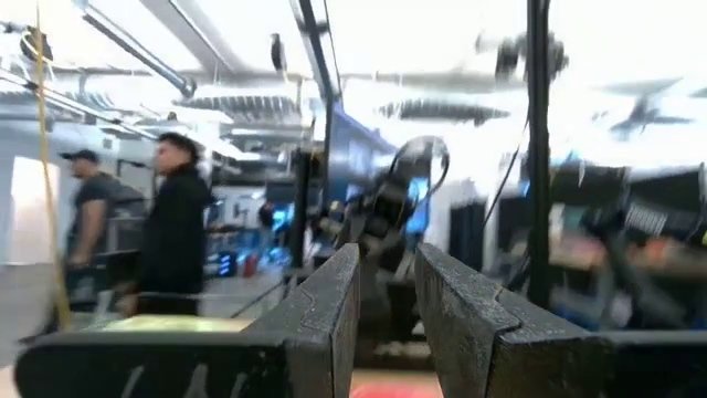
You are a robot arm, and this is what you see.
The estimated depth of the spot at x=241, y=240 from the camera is 521.3 cm.
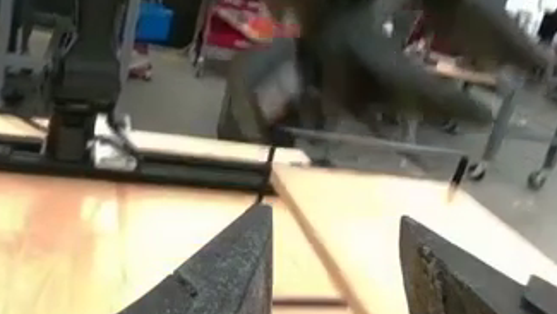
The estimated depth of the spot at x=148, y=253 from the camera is 57.2 cm.
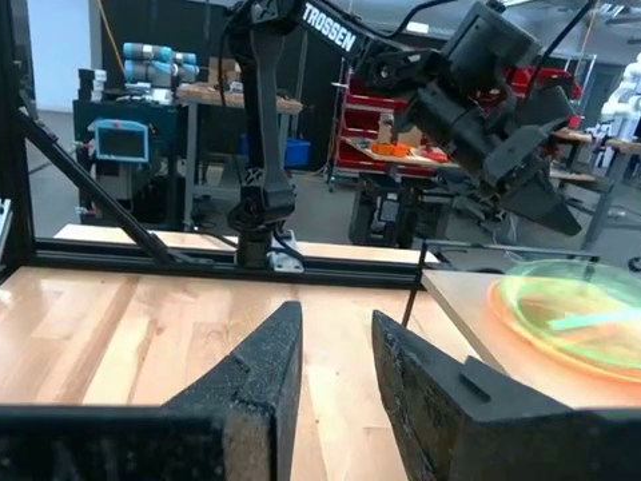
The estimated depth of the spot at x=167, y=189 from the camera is 272.9 cm.
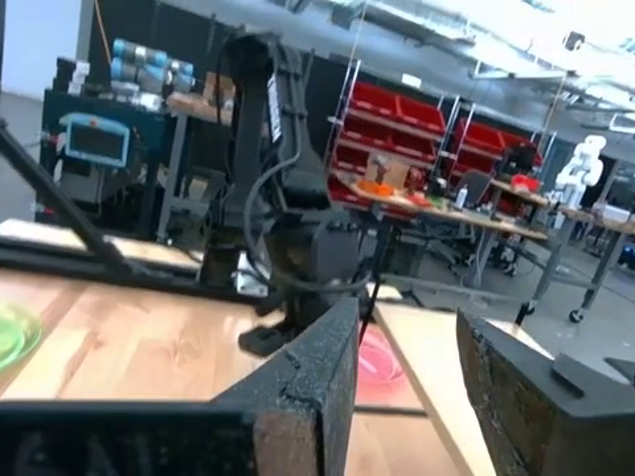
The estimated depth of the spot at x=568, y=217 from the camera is 314.9 cm.
